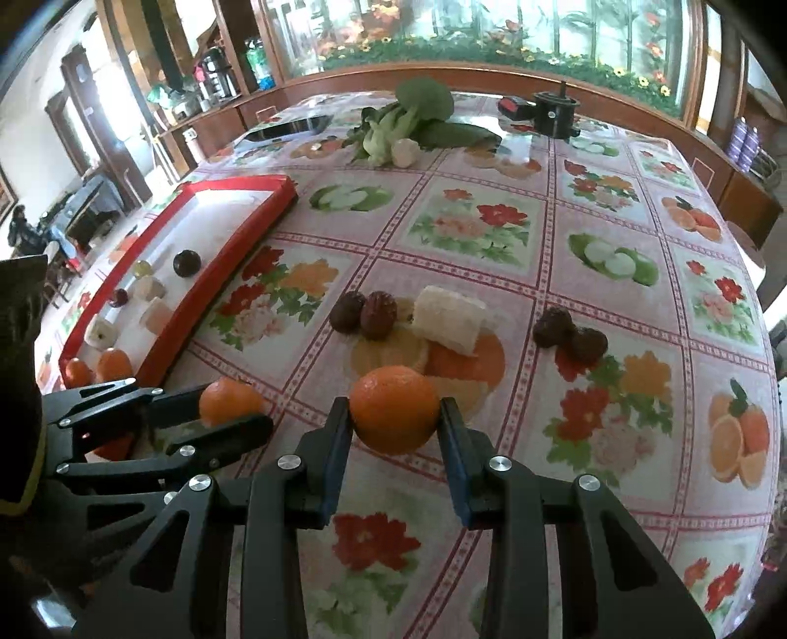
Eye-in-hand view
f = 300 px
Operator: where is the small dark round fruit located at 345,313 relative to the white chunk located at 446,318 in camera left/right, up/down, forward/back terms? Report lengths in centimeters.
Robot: Left: 5.4 cm, up: 0.3 cm and forward: 2.4 cm.
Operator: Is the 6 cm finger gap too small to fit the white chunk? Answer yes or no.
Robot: No.
